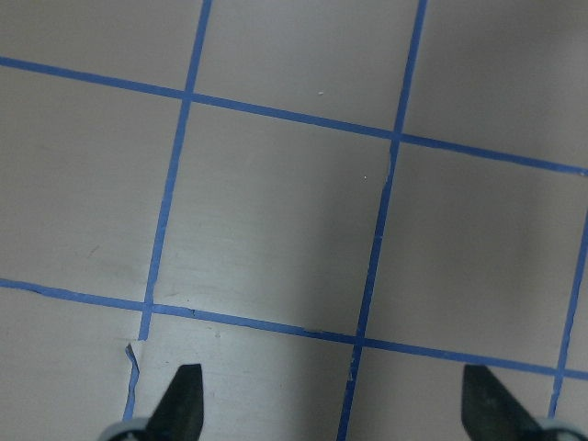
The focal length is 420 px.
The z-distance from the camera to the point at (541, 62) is 0.491 meters.
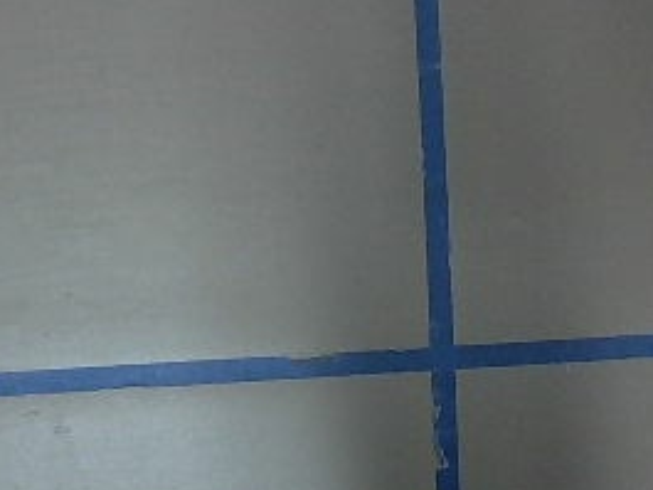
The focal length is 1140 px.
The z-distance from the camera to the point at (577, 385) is 0.482 meters.
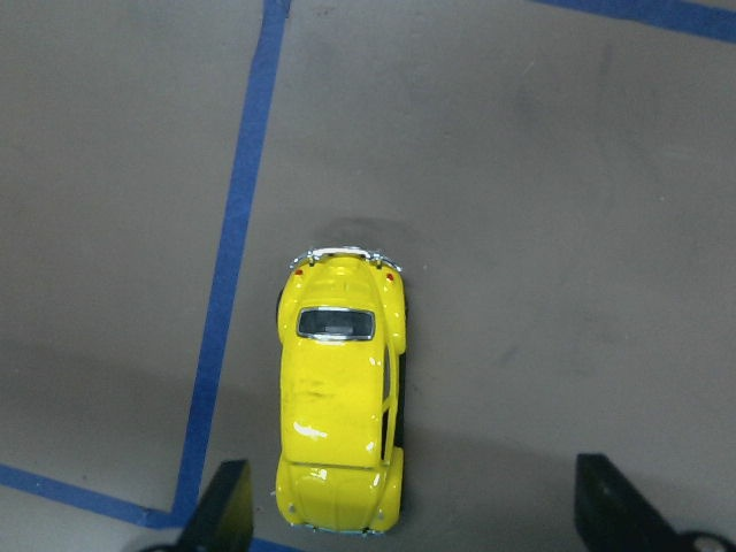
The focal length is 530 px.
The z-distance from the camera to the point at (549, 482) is 0.210 meters.
